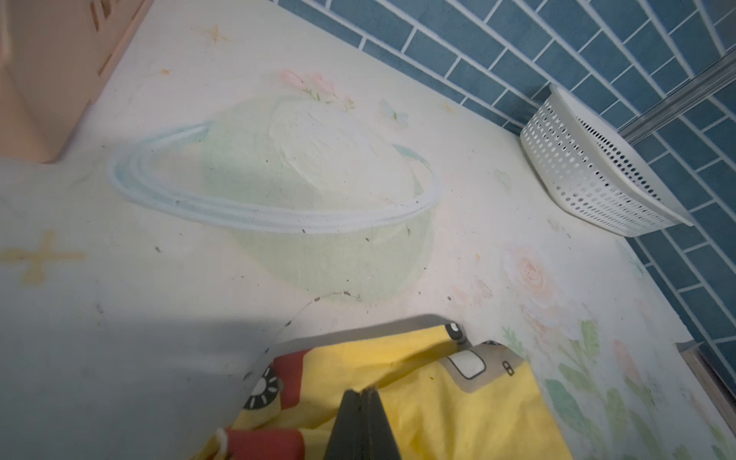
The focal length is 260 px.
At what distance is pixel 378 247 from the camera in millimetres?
200

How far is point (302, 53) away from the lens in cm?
28.7

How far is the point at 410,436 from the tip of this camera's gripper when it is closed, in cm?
5.8

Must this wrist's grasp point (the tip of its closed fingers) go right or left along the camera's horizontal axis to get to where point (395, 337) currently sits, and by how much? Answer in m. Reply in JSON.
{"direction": "right", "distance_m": 0.021}

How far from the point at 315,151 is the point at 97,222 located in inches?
5.69

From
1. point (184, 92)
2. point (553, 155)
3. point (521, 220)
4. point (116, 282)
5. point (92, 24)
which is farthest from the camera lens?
point (553, 155)

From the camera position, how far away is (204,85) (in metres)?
0.20

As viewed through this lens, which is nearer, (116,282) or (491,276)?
(116,282)

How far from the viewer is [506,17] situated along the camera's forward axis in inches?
14.84

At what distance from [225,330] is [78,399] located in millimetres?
52

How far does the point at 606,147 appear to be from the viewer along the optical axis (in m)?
0.59

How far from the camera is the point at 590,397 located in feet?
0.78

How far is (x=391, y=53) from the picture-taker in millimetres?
393

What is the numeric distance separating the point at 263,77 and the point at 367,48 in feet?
0.72

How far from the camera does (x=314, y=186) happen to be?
19.9 cm

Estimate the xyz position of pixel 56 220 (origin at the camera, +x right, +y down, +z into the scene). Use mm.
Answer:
(-139, -11, 117)

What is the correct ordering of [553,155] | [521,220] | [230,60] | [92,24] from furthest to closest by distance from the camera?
[553,155] → [521,220] → [230,60] → [92,24]

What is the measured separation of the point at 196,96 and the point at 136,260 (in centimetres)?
12.7

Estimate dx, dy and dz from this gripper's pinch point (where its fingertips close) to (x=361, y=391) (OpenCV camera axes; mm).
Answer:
(0, 20, 38)

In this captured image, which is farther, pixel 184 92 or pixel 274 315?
pixel 184 92

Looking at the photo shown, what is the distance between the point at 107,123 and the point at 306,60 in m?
0.20

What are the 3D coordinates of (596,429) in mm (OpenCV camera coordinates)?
(205, 149, 222)

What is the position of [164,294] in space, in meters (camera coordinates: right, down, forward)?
(-0.094, 0.022, 0.123)

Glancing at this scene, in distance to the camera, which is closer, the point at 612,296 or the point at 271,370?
the point at 271,370

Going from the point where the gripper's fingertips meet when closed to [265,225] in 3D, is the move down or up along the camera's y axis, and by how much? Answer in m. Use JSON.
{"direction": "up", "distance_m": 0.062}

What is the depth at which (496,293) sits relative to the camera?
243mm

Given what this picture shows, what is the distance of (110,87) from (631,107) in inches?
33.06
